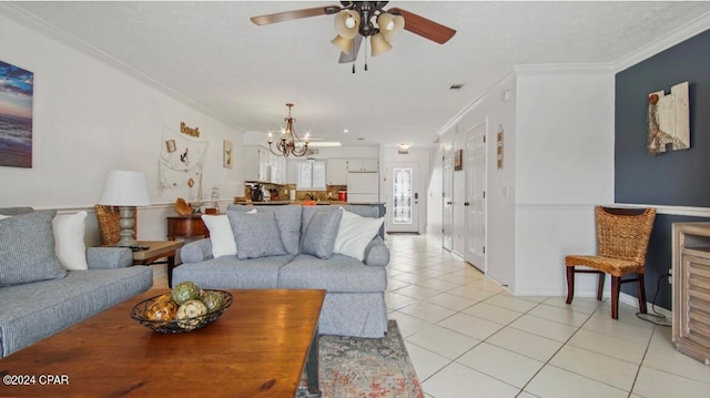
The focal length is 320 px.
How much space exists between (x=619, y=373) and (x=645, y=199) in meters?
1.85

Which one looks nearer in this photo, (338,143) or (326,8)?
(326,8)

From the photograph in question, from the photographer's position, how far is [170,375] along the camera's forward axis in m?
0.95

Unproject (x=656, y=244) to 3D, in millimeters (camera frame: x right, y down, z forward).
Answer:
(2707, 409, 2854)

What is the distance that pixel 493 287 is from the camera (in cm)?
362

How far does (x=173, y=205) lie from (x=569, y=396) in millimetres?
4467

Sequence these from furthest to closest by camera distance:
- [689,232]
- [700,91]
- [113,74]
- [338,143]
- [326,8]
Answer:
[338,143] → [113,74] → [700,91] → [689,232] → [326,8]

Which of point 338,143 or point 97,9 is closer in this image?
point 97,9

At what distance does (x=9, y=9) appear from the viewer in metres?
2.22

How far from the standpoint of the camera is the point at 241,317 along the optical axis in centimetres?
141

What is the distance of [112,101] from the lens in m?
3.20

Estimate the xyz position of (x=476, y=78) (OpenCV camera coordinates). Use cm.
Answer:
(136, -135, 354)

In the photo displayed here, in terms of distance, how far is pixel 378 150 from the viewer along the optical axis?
8406 mm

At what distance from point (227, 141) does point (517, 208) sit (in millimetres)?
4828

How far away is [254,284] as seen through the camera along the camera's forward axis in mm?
2340

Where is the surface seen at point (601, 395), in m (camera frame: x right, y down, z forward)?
(1.30, 1.03, 1.67)

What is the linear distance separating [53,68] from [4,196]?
1108 mm

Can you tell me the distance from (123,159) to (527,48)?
13.5ft

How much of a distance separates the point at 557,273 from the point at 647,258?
29.1 inches

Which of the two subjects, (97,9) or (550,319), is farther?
(550,319)

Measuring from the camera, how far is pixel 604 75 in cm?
327

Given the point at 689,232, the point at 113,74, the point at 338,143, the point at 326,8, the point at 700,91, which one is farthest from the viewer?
the point at 338,143

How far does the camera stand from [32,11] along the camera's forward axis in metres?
2.27
